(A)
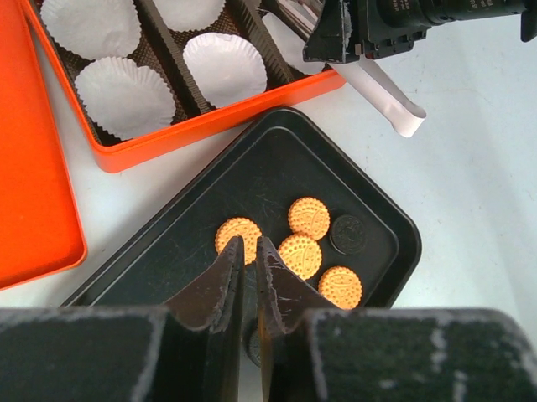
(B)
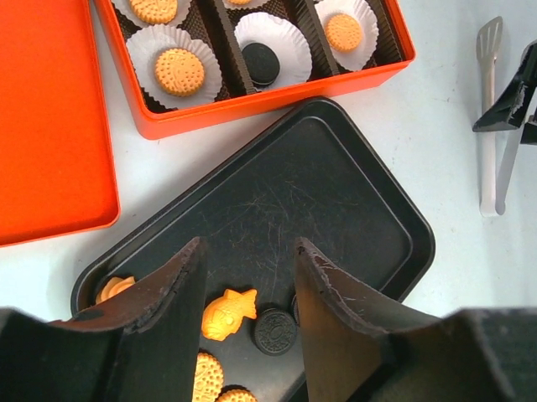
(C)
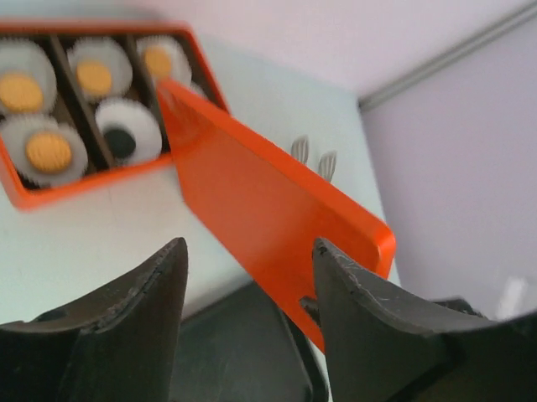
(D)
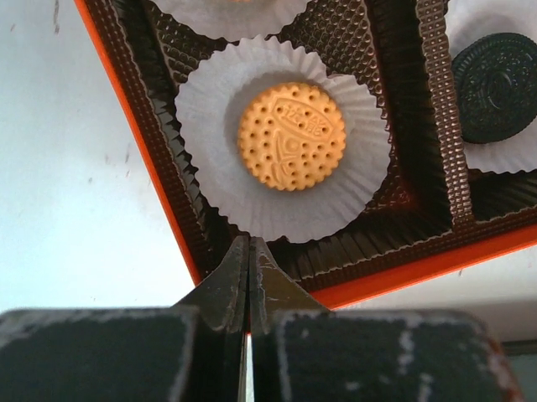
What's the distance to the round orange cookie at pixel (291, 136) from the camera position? 152 mm
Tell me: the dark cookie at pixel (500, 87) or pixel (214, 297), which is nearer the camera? pixel (214, 297)
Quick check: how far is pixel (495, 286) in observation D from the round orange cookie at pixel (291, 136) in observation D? 155 mm
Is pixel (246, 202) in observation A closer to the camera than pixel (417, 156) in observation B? yes
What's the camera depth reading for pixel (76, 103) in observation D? 160 mm
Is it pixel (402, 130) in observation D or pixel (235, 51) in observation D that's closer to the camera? pixel (235, 51) in observation D
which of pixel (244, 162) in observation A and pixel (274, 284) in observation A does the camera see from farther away pixel (244, 162) in observation A
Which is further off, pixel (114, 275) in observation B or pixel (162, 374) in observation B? pixel (114, 275) in observation B
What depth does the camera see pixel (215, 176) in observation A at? 375 mm
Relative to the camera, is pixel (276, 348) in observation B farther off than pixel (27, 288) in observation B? yes
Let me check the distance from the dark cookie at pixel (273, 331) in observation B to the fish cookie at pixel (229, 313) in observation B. 50 mm
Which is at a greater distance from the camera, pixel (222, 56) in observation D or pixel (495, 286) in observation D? pixel (495, 286) in observation D
